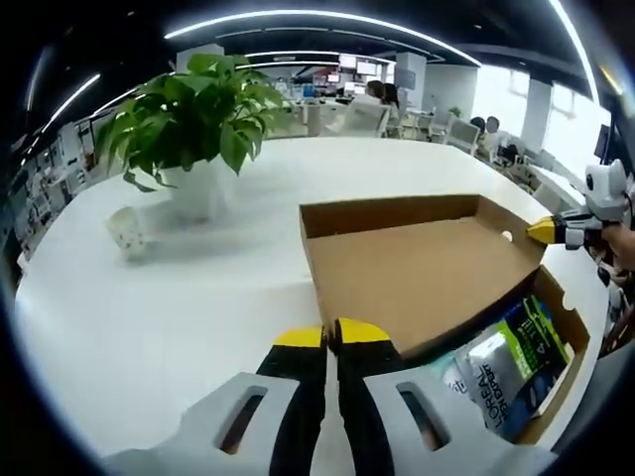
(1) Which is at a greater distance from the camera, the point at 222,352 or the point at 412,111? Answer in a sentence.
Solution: Out of the point at 222,352 and the point at 412,111, the one further from the camera is the point at 412,111.
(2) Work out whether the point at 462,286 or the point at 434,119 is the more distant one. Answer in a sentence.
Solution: As for the point at 462,286 and the point at 434,119, the farther away is the point at 434,119.
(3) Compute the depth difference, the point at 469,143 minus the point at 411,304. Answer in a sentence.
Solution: The point at 469,143 is farther from the camera than the point at 411,304 by 2042 millimetres.
